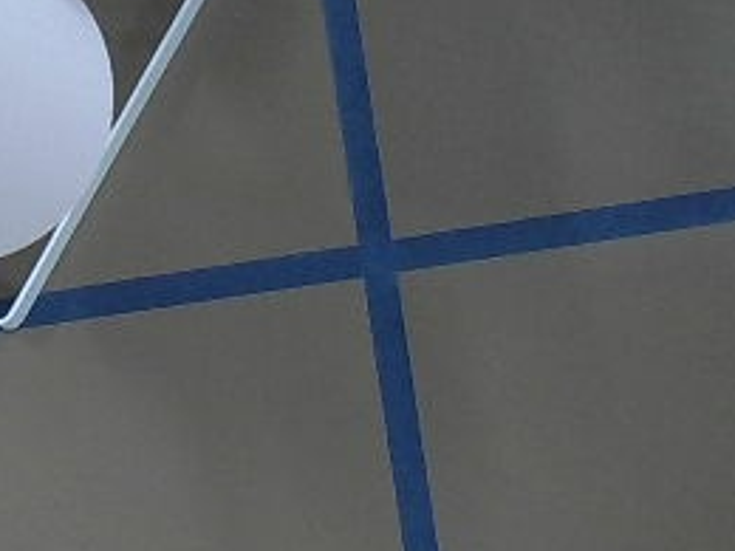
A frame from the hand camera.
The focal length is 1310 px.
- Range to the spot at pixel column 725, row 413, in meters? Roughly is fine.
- The camera is 0.39 m from the spot at pixel column 725, row 413.
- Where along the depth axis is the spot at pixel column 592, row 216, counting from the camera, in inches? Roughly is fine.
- Maybe 16 in.
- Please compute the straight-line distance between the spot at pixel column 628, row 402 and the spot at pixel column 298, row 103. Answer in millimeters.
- Close to 131 mm.
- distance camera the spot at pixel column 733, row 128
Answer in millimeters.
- Looks like 407 mm.
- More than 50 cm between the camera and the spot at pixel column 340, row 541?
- No.
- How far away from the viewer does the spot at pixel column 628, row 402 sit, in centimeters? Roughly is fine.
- Depth: 39 cm.
